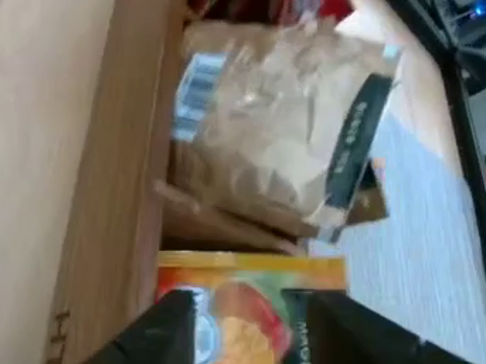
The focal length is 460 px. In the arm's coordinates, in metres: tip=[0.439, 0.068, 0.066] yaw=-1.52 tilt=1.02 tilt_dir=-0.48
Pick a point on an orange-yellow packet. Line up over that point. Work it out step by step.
Orange-yellow packet: pixel (247, 347)
Spot straight below the gripper: (104, 344)
Error right in the image ≈ 0.018 m
Error up in the image ≈ -0.006 m
Image right, in the arm's axes = (cos(yaw), sin(yaw)) = (cos(-1.52), sin(-1.52)) = (0.051, -0.999)
Image up, in the arm's axes = (-sin(yaw), cos(yaw)) = (0.999, 0.051)
Move = error right × image right + error up × image up = 0.018 × (0.051, -0.999) + (-0.006) × (0.999, 0.051) = (-0.005, -0.018) m
Target = tip + move = (0.439, 0.068) + (-0.005, -0.018) = (0.434, 0.050) m
Distance to move = √((-0.005)² + (-0.018)²) = 0.019 m
Lined up already (within 0.02 m)? 0.019 < 0.02, so yes
